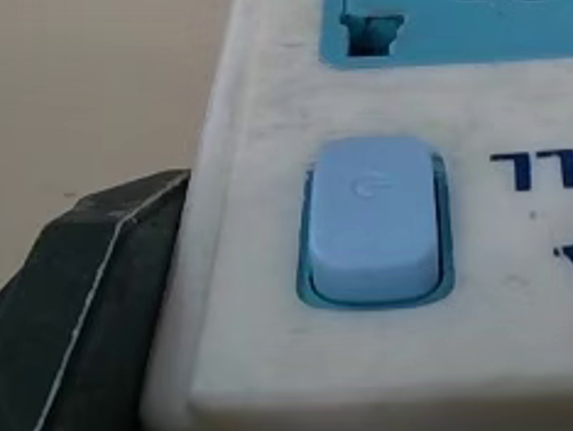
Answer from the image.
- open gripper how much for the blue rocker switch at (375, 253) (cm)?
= 1.0
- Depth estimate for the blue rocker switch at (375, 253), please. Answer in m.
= 0.074
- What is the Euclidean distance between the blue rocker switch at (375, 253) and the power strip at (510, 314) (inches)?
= 0.4
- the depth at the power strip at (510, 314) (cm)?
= 7.2
